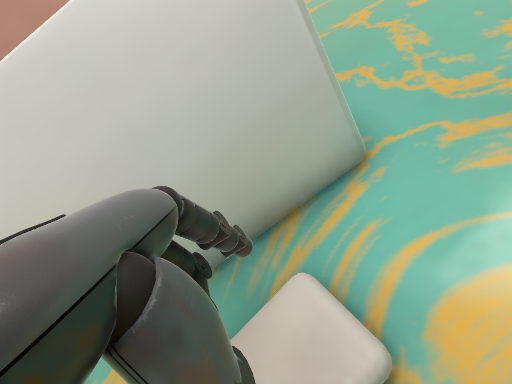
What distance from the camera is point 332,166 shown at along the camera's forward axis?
29.5 cm

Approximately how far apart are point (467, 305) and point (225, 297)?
0.639 feet

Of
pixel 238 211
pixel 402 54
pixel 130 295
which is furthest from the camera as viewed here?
pixel 402 54

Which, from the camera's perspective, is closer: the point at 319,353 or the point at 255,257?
the point at 319,353

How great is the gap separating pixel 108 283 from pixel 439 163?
0.274 m

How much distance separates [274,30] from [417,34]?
0.934 ft

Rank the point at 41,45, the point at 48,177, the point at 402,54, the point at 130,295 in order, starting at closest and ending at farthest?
the point at 130,295
the point at 41,45
the point at 48,177
the point at 402,54

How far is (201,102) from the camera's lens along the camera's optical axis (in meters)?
0.221

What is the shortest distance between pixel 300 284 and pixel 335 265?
4.4 centimetres

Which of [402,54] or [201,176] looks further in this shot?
[402,54]

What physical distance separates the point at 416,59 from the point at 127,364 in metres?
0.417

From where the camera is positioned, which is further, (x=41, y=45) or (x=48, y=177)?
(x=48, y=177)

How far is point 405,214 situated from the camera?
9.73 inches

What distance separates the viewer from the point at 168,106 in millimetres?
216

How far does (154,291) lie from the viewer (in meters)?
0.080

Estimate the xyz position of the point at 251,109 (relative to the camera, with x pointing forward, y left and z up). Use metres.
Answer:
(0.237, 0.004, 0.065)

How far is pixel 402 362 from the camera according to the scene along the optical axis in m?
0.188

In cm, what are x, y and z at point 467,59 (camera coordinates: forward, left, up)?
(31.8, -22.4, 14.0)

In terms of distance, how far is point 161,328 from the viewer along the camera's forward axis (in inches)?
3.06

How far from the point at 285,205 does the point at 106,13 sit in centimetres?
21.0

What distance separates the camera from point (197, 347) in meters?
0.083

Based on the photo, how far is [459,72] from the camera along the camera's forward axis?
31.3 centimetres

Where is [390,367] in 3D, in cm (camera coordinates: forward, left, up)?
(17.6, -7.9, -10.3)
